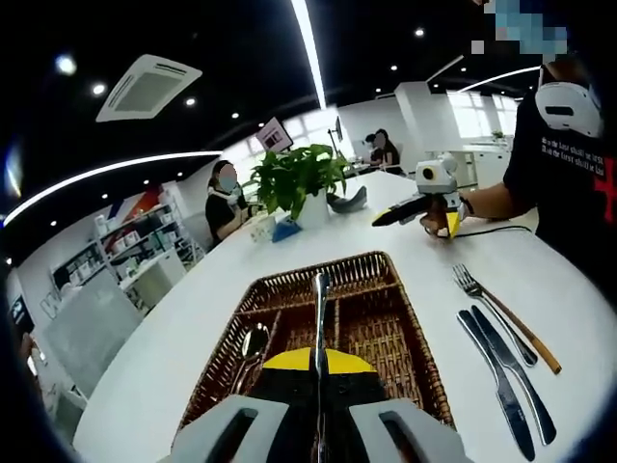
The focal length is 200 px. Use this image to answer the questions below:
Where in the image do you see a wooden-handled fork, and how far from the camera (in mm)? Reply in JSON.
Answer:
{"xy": [470, 282], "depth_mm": 245}

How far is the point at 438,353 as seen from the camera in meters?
0.18

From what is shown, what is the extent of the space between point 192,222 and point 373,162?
2683mm

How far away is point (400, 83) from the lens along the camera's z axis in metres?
3.10

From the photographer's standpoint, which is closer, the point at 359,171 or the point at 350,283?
the point at 350,283

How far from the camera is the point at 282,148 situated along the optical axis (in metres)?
1.77

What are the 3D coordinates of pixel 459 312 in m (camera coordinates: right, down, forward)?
(0.183, 0.083, 0.211)

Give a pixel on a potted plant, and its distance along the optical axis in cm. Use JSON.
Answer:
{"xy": [301, 183], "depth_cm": 63.4}

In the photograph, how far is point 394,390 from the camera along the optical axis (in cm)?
15.7

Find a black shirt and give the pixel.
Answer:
(569, 164)

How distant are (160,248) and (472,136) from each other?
270.24 inches

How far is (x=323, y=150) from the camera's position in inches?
24.20

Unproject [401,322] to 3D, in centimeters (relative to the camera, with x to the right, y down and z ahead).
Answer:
(10.3, 9.2, 22.7)

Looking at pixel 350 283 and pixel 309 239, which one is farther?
pixel 309 239

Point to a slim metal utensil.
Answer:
[320, 309]

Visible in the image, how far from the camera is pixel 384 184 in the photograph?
3.549ft

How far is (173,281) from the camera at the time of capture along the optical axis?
2.11 m

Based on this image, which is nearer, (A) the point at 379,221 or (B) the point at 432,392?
(B) the point at 432,392

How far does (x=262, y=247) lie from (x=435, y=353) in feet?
2.19

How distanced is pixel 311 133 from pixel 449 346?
4.69m

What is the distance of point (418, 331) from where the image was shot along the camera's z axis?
165 millimetres

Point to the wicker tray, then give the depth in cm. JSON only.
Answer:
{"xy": [381, 333], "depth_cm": 23.2}
